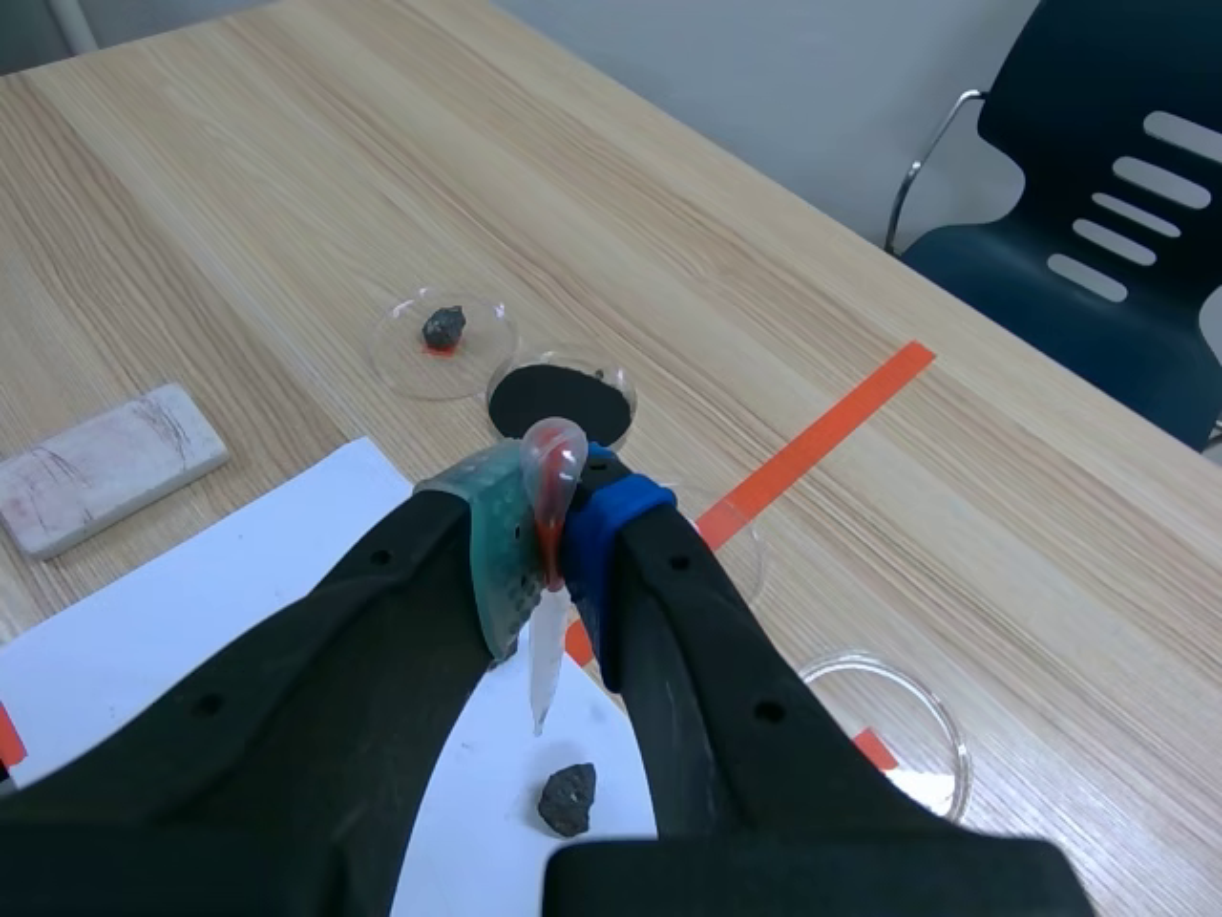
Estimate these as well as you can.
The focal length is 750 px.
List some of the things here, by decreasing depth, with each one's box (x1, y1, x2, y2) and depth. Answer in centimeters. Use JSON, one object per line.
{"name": "dark blue chair", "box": [886, 0, 1222, 449], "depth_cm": 97.8}
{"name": "clear petri dish", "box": [369, 288, 517, 399], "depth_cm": 46.6}
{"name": "clear petri dish", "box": [485, 344, 638, 449], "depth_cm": 46.3}
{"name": "black rock", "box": [422, 306, 466, 352], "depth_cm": 45.9}
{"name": "black powder", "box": [489, 363, 632, 447], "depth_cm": 45.5}
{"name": "orange tape strip", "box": [565, 342, 934, 667], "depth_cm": 44.2}
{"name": "clear petri dish", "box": [659, 480, 766, 604], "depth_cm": 40.8}
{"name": "clear petri dish", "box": [800, 651, 972, 821], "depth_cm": 36.3}
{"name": "orange tape strip", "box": [852, 728, 899, 772], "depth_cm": 35.6}
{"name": "white paper sheet", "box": [0, 439, 655, 917], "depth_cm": 31.7}
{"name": "black rock", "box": [537, 762, 596, 837], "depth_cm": 31.6}

